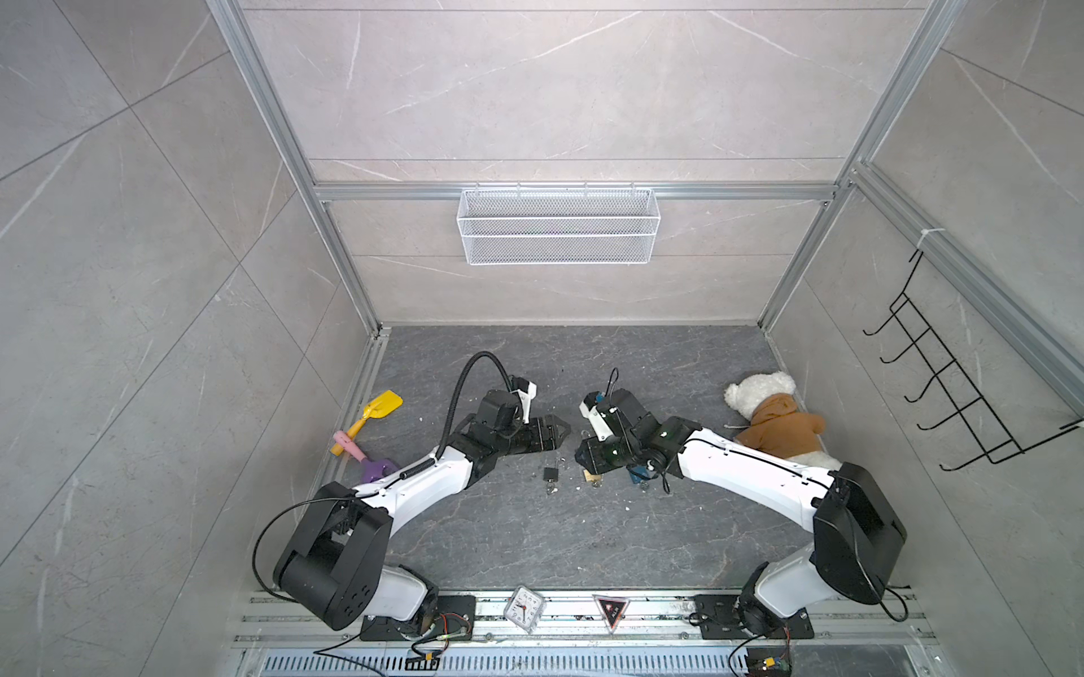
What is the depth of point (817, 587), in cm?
52.7
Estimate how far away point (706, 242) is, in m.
1.064
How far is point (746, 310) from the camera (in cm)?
124.3
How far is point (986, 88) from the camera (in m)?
0.647
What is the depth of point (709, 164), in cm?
90.6
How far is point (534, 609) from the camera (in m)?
0.744
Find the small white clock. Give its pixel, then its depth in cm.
(525, 607), 74.6 cm
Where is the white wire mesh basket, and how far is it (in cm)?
(493, 233), 95.6 cm
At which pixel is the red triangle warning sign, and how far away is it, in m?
(613, 607), 0.760 m
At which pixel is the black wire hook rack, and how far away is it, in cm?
(951, 415), 66.5 cm
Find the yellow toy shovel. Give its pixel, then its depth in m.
(389, 400), 1.056 m
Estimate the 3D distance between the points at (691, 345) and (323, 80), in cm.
105.3
